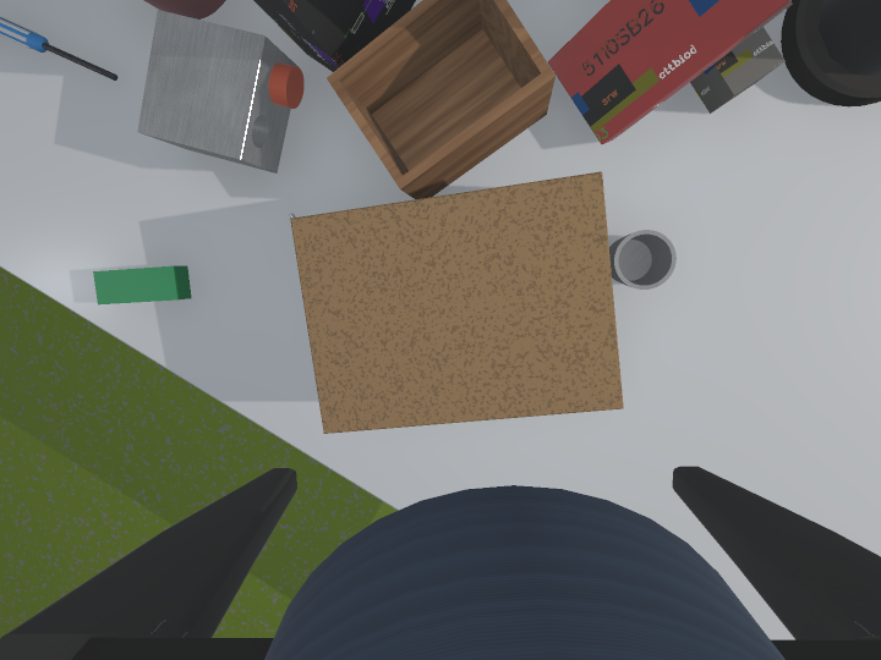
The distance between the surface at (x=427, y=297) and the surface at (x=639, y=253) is 0.151 meters.
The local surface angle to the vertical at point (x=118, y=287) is 90 deg.
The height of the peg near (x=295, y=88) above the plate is 0.012 meters.
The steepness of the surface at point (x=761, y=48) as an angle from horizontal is 0 deg.
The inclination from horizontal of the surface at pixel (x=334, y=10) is 90 deg.
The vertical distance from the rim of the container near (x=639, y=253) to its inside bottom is 0.038 meters.
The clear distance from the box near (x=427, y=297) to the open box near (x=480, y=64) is 0.007 meters.
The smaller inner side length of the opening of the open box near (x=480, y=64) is 0.063 meters.
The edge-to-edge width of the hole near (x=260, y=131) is 0.021 meters.
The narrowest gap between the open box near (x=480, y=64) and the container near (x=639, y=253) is 0.094 meters.
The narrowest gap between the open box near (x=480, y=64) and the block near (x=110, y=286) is 0.174 meters.
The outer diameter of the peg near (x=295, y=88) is 0.026 meters.
